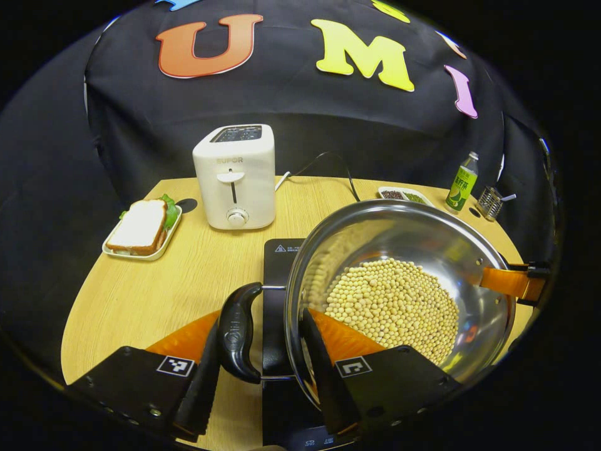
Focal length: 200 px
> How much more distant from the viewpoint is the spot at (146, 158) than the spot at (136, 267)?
approx. 19.3cm
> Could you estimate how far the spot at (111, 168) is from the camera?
approx. 38.6cm
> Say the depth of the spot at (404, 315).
approx. 17.0cm
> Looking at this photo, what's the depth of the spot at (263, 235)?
approx. 31.5cm
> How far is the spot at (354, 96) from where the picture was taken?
approx. 41.7cm
